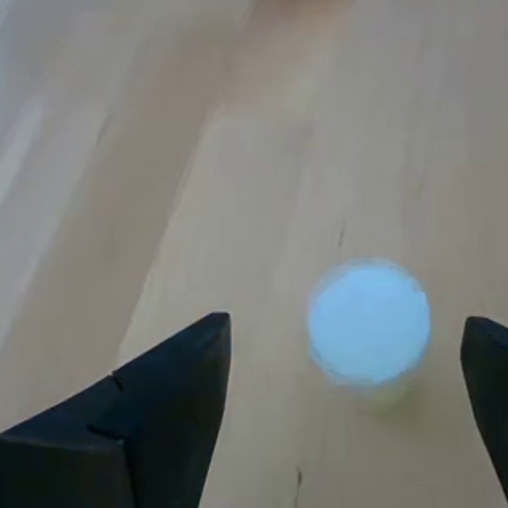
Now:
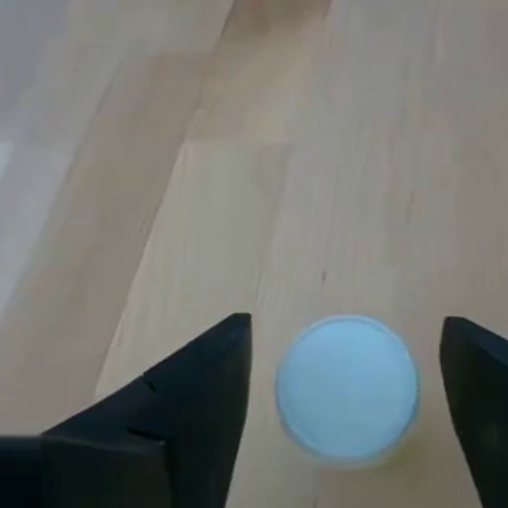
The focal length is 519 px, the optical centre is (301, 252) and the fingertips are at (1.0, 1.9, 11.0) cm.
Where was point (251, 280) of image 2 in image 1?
[267, 257]
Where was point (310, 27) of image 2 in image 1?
[338, 11]
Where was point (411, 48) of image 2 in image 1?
[430, 37]
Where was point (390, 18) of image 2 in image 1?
[413, 7]
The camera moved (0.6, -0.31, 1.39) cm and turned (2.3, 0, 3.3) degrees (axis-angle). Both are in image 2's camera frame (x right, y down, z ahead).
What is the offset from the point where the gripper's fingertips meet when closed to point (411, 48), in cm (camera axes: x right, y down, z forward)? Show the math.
Same point in image 1: (430, 37)
Lens distortion: small
Without the rotation = (430, 37) rotated by (-2.3, 0, -3.3) degrees = (416, 54)
Shift in y = 54 - 48 = 6 px, too small to triangulate
Depth by eye ≈ 20.8 cm
Right of the camera = (x - centre x) × depth / focal length = (411 - 301) × 20.8 / 519 = 4.4 cm
Down from the camera = (y - centre y) × depth / focal length = (48 - 252) × 20.8 / 519 = -8.2 cm
Offset = (right, down, depth) - fingertips = (4.4, -8.2, 20.8) - (1.0, 1.9, 11.0) = (3.4, -10.1, 9.8) cm
Would the fingertips close on that exact spot? no
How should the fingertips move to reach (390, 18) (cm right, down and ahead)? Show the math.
Same point in image 1: (413, 7)
Lens distortion: small
Without the rotation = (413, 7) rotated by (-2.3, 0, -3.3) degrees = (398, 26)
Shift in x = 398 - 390 = 8 px, too small to triangulate
Depth by eye ≈ 21.8 cm
Right of the camera = (x - centre x) × depth / focal length = (390 - 301) × 21.8 / 519 = 3.7 cm
Down from the camera = (y - centre y) × depth / focal length = (18 - 252) × 21.8 / 519 = -9.8 cm
Offset = (right, down, depth) - fingertips = (3.7, -9.8, 21.8) - (1.0, 1.9, 11.0) = (2.7, -11.7, 10.8) cm
Would the fingertips close on that exact spot? no
